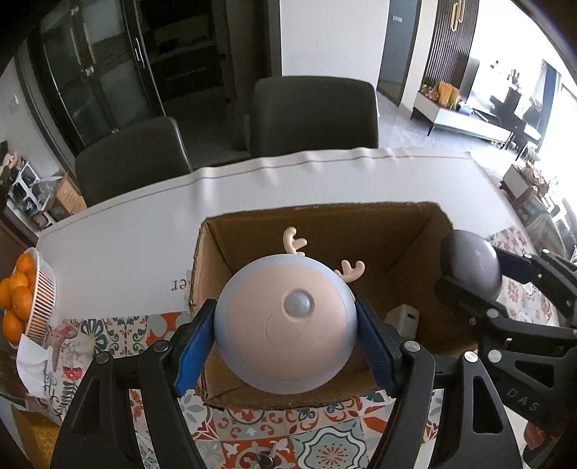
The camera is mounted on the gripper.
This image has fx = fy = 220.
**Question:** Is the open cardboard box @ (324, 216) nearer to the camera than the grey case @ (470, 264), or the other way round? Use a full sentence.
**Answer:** In this photo, of the grey case @ (470, 264) and the open cardboard box @ (324, 216), the one closer to the camera is the grey case.

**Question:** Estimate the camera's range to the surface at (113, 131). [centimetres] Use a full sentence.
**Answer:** The depth of the surface at (113, 131) is 98.3cm.

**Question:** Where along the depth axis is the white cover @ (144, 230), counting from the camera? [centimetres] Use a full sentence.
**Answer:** In camera coordinates, the white cover @ (144, 230) has a depth of 36.2cm.

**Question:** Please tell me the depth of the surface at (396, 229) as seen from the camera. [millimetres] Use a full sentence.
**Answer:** Relative to the camera, the surface at (396, 229) sits at a depth of 210mm.

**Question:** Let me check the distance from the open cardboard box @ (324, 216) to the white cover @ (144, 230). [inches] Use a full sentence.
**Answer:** distance from the open cardboard box @ (324, 216) to the white cover @ (144, 230) is roughly 13.9in

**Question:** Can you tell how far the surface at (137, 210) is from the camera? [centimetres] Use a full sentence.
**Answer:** The distance between the lens and the surface at (137, 210) is 38.8cm.

